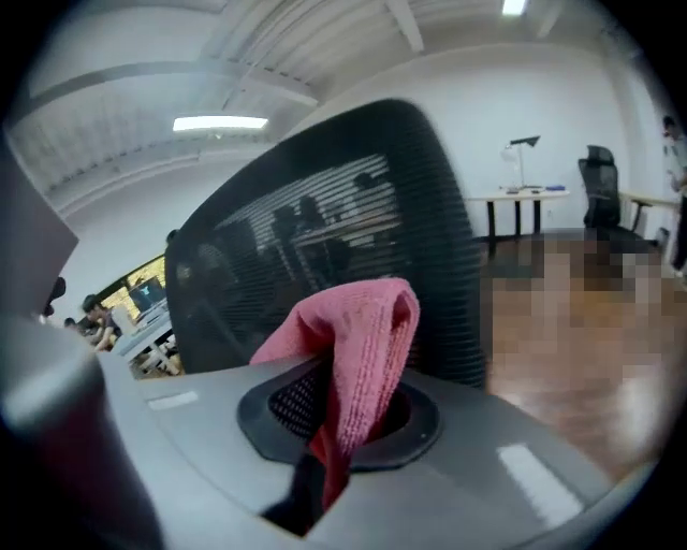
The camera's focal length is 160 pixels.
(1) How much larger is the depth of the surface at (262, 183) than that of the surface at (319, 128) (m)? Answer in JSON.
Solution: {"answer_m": 0.033}
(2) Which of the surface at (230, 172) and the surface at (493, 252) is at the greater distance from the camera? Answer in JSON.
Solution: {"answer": "surface at (230, 172)"}
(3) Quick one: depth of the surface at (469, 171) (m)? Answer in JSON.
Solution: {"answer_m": 1.441}
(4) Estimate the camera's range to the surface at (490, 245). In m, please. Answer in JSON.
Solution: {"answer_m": 1.140}
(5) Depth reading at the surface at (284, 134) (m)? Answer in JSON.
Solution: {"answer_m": 2.299}
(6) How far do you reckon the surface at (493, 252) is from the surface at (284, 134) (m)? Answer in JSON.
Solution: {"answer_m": 3.503}
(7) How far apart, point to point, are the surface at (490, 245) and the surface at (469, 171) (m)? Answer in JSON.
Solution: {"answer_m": 1.007}
